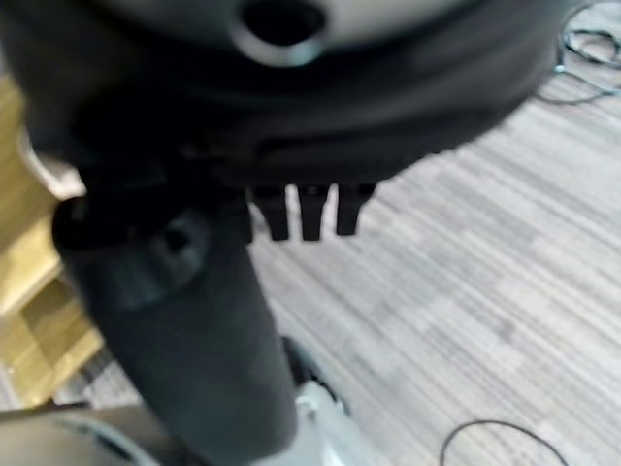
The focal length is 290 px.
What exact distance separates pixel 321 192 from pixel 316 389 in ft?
1.039

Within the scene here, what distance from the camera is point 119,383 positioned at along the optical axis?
0.564 meters

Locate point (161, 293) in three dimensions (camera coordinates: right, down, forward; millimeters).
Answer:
(-29, 10, 56)

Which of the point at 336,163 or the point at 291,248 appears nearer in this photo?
the point at 336,163

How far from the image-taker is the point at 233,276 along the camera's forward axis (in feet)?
0.227

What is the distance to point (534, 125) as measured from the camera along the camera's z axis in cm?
60.6

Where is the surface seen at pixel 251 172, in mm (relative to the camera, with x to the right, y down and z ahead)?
(-13, -16, 66)

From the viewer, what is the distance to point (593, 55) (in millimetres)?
622

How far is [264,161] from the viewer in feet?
0.207

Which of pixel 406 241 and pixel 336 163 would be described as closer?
pixel 336 163

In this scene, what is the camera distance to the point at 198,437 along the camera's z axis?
0.086 meters

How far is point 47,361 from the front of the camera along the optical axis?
1.609 ft

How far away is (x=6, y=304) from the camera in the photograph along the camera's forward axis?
1.162ft

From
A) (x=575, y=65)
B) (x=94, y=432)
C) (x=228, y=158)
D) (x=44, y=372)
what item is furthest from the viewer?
(x=575, y=65)

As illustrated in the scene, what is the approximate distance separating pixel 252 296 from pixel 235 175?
1.28 inches

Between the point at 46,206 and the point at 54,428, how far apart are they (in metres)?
0.445

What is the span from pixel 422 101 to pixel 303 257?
0.546 meters

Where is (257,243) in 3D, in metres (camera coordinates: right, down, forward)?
(-0.115, 0.001, 0.623)

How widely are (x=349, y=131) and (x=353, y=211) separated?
58mm

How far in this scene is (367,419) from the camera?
0.480m

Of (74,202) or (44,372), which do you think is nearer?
(74,202)

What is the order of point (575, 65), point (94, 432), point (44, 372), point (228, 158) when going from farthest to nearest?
point (575, 65)
point (44, 372)
point (94, 432)
point (228, 158)

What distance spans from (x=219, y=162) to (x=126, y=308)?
0.112 ft
